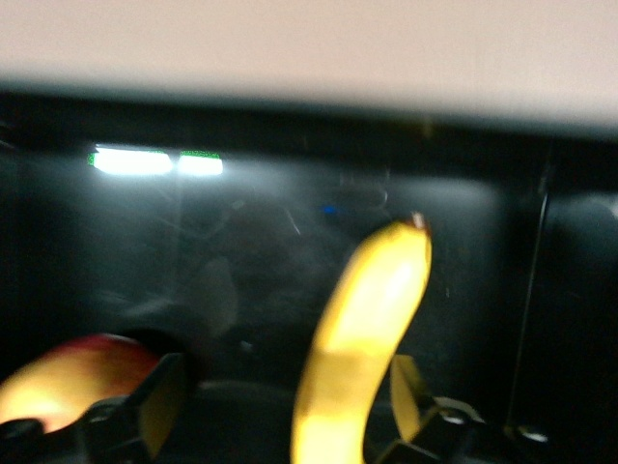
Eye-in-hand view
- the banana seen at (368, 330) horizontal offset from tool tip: 3.5 cm to the right
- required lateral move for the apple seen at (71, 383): Left
